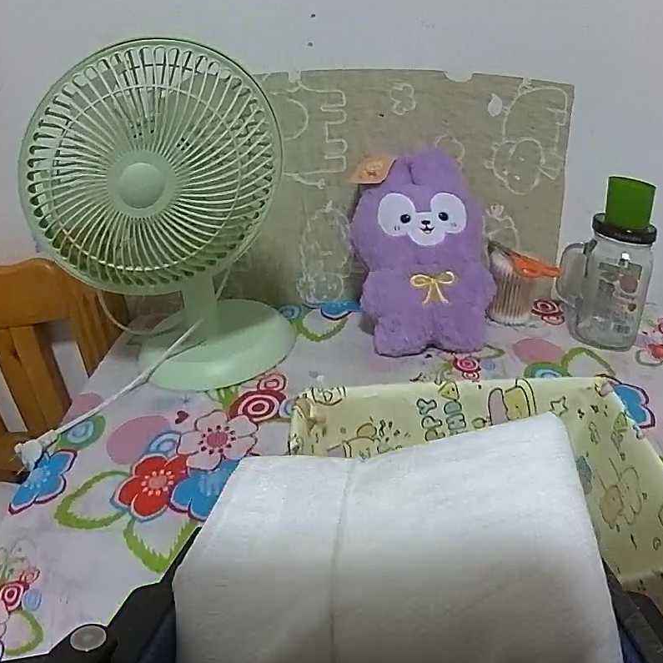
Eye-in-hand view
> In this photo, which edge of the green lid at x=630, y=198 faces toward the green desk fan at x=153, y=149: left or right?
left
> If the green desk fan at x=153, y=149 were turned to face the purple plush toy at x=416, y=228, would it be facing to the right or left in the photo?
right
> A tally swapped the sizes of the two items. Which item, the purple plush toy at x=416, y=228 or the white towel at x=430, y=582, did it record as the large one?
the white towel
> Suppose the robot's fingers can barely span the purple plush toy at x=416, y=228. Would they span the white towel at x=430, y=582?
yes
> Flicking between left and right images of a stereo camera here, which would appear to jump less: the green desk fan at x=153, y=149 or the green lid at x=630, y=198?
the green lid
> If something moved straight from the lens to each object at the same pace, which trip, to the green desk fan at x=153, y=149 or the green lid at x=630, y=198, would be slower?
the green lid
